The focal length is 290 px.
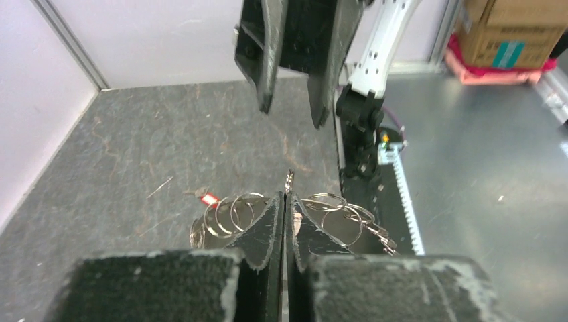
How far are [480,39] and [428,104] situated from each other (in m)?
0.183

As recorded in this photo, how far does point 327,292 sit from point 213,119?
0.764m

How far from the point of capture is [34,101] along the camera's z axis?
0.706 meters

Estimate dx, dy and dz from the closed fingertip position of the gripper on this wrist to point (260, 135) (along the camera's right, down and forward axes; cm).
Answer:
(-6.6, -8.2, 55.5)

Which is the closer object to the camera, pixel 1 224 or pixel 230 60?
pixel 1 224

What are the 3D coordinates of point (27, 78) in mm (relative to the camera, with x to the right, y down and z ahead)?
(-629, -200, 690)

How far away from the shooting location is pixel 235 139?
70.3cm

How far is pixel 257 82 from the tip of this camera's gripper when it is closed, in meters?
0.075

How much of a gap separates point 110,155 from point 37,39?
1.146ft

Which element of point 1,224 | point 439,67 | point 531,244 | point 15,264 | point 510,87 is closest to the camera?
point 531,244

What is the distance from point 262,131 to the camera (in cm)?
71.3

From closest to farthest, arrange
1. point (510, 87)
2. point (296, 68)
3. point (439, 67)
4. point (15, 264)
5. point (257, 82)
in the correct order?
point (257, 82), point (296, 68), point (15, 264), point (510, 87), point (439, 67)

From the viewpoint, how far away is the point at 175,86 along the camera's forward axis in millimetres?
865

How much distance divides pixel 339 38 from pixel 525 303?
1.674 feet

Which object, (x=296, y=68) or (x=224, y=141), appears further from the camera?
(x=224, y=141)

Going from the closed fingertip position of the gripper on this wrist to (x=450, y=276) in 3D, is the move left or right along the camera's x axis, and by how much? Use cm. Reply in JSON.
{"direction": "right", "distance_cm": 2.0}

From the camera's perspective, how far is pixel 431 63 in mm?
816

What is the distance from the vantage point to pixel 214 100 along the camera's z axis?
806 millimetres

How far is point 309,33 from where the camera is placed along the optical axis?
204 mm

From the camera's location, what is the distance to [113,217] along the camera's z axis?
23.37 inches

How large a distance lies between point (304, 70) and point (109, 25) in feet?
2.631

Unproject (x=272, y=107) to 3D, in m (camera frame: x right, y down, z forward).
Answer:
(-0.042, -0.143, 0.765)

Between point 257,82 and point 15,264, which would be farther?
point 15,264

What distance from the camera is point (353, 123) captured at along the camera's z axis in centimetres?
56.3

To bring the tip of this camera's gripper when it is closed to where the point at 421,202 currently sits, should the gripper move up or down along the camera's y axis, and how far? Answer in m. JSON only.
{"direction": "down", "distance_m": 0.060}

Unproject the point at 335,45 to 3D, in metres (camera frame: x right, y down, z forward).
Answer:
(0.026, -0.065, 0.161)

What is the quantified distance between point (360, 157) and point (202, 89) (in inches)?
19.84
